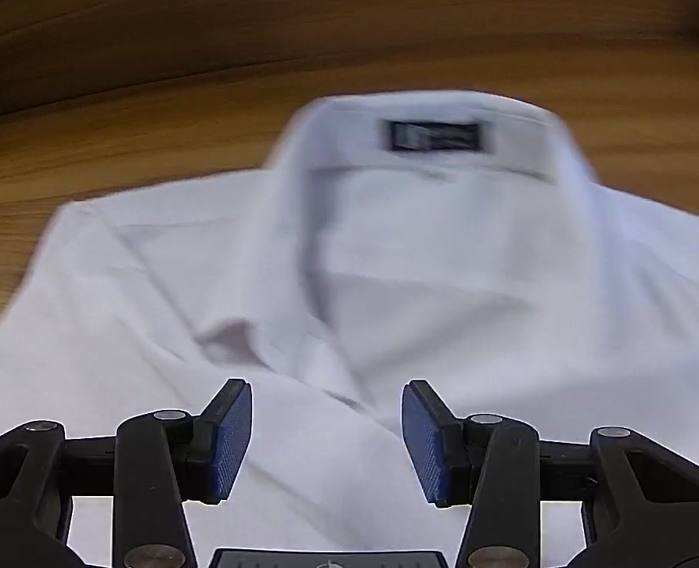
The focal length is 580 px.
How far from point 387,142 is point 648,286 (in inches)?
6.27

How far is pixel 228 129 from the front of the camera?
37.1 centimetres

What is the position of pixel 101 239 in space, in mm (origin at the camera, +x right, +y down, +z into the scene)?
(-151, -26, 338)

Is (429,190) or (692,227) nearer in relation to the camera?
(692,227)

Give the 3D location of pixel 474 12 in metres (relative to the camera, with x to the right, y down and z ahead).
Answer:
(0.084, -0.178, 0.355)

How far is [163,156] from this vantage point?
37.6cm

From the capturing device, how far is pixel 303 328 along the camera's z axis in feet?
0.860

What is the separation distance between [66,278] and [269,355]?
0.521 feet

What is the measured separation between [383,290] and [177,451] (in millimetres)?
186

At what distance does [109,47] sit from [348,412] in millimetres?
355

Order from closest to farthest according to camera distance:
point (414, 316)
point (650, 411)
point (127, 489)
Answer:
point (127, 489)
point (650, 411)
point (414, 316)

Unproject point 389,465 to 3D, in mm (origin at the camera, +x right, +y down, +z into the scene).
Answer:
(16, 72, 225)

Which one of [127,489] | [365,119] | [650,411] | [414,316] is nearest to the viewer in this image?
[127,489]

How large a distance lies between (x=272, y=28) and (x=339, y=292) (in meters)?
0.219

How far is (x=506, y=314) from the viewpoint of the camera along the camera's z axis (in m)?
0.237

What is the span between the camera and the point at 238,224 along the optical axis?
309 millimetres

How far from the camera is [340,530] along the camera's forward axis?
0.710ft

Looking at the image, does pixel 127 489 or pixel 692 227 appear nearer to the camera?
pixel 127 489

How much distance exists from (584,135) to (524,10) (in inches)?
4.41

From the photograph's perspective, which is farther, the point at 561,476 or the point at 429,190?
the point at 429,190

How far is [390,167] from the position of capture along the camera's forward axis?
31.0cm

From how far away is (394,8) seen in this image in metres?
0.361

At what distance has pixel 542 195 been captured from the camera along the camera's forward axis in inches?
10.02
